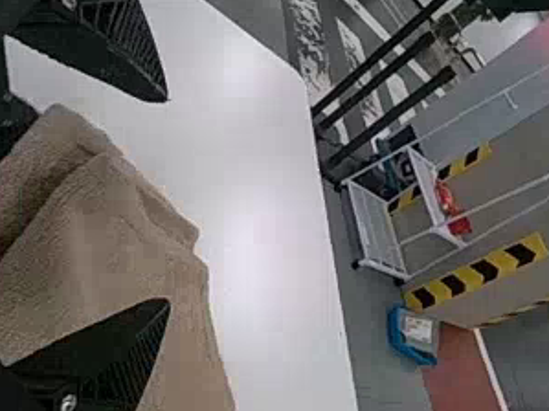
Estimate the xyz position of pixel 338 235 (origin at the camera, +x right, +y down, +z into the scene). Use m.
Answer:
(0.348, 0.163, 2.121)

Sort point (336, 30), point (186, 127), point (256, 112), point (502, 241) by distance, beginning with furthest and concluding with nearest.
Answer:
point (336, 30)
point (502, 241)
point (256, 112)
point (186, 127)

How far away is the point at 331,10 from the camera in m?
4.302

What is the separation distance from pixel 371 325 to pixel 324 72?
6.791 feet

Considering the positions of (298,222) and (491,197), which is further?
(491,197)

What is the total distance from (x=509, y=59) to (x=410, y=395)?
78.48 inches

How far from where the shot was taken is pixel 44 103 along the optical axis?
376mm

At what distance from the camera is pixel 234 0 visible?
270.6 centimetres

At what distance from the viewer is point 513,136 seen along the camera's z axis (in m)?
2.027

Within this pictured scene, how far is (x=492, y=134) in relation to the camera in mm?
2128

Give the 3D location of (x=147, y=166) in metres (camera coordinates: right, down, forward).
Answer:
(-0.124, -0.039, 0.414)

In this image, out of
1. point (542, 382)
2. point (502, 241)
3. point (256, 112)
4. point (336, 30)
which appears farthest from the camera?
point (336, 30)

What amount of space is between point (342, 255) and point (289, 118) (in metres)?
1.493

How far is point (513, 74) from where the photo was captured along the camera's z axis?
2.171 m

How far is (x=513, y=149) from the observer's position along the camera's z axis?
200.2 centimetres

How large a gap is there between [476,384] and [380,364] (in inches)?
38.18

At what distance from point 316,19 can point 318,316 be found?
3.800 metres

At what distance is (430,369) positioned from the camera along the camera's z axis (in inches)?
81.22

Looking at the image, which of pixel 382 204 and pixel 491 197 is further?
pixel 382 204

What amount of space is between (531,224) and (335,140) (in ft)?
4.262

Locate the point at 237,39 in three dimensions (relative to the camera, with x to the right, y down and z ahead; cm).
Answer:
(-5.9, -27.3, 66.1)

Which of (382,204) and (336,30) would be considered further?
(336,30)

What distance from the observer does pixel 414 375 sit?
1.934 meters
